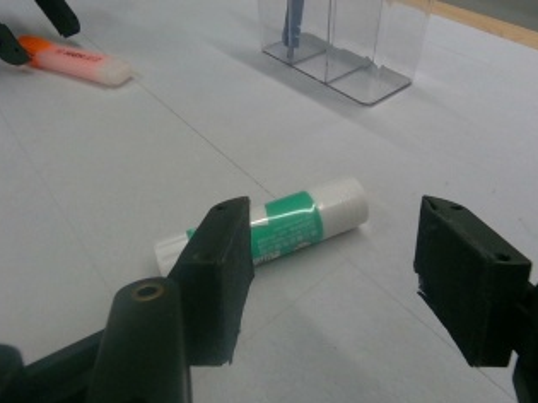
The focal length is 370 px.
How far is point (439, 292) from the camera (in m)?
0.088
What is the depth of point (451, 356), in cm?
14.7
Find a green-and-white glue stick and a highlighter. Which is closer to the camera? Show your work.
Green-and-white glue stick: at (299, 219), depth ≈ 16.5 cm
Highlighter: at (77, 58), depth ≈ 28.7 cm
Comparison: 16.5 < 28.7
Closer: green-and-white glue stick
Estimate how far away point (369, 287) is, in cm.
16.8
